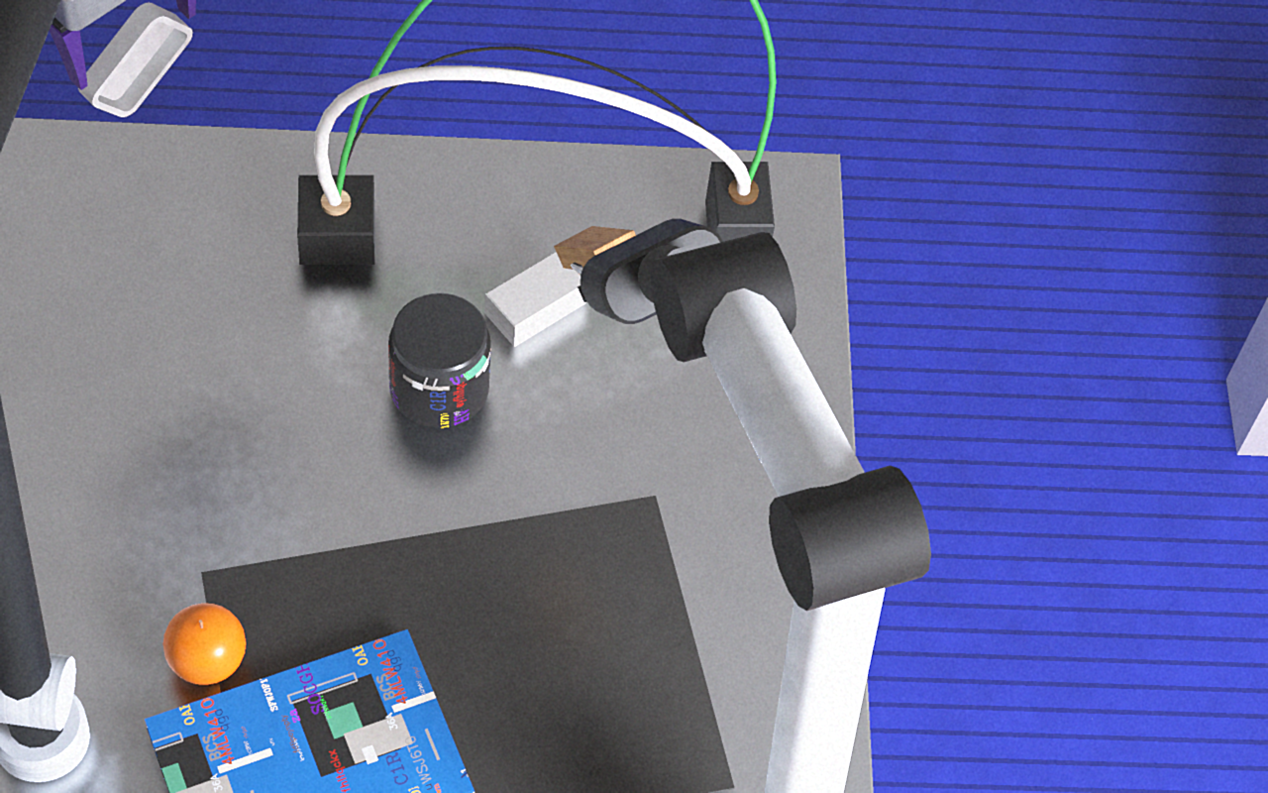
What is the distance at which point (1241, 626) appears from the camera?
3163 millimetres

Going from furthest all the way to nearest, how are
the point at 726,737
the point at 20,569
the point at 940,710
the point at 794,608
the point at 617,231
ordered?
1. the point at 940,710
2. the point at 726,737
3. the point at 617,231
4. the point at 20,569
5. the point at 794,608

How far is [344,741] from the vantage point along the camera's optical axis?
2.046 m

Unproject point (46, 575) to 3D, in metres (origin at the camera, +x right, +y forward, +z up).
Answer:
(-0.499, 2.130, -0.152)

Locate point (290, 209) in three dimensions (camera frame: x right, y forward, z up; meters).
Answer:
(-0.321, 2.348, 0.175)

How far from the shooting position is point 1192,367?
3.367 meters

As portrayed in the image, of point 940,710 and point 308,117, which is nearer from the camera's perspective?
point 940,710

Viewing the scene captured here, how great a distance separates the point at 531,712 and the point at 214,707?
0.261 metres

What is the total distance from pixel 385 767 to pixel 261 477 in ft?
1.004

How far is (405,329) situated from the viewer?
217.4cm

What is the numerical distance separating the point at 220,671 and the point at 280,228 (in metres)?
0.476

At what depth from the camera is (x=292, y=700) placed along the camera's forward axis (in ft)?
6.765

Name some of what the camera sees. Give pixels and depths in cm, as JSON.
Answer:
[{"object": "tray", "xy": [136, 59], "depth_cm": 205.6}, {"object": "block", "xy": [533, 299], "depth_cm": 227.3}]

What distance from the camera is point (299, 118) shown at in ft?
11.423

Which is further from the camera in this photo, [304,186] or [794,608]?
[304,186]

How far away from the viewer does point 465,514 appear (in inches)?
86.20

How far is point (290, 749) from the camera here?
203.9 cm

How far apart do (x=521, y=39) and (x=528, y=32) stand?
0.016 m
